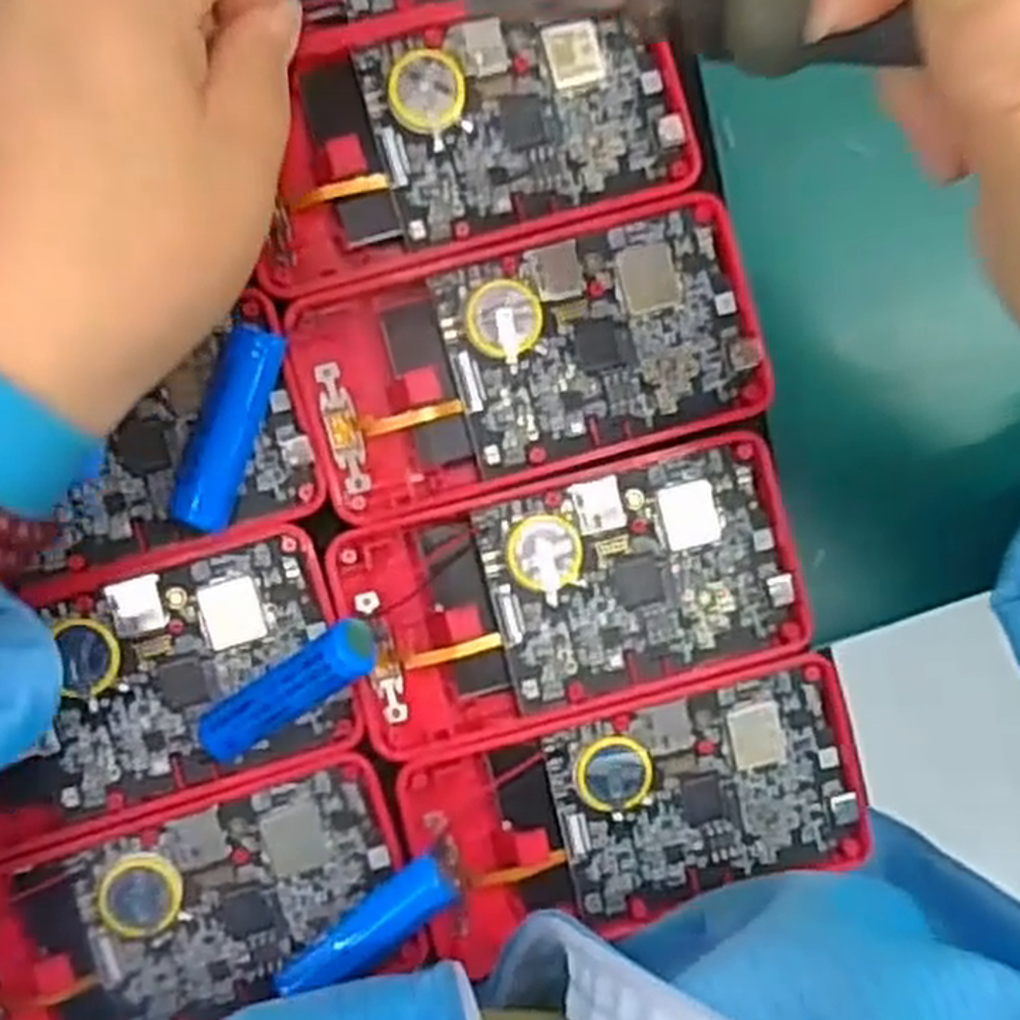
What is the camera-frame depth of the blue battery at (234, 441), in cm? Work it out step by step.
Edges: (260, 326), (194, 529)
True size across the view: about 5.5 cm
Apparent size = sqrt((260 - 194)^2 + (529 - 326)^2) = 213 px
Focal length: about 1090 px
Depth = focal length * true size / apparent size = 1090 * 5.5 / 213 = 28.1 cm
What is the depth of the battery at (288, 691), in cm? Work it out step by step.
Edges: (201, 745), (375, 635)
True size across the view: about 5.1 cm
Apparent size = sqrt((375 - 201)^2 + (745 - 635)^2) = 206 px
Depth = focal length * true size / apparent size = 1090 * 5.1 / 206 = 27.0 cm
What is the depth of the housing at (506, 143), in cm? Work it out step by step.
Edges: (257, 272), (700, 148)
True size across the view: about 12.4 cm
Apparent size = sqrt((700 - 257)^2 + (272 - 148)^2) = 460 px
Depth = focal length * true size / apparent size = 1090 * 12.4 / 460 = 29.4 cm
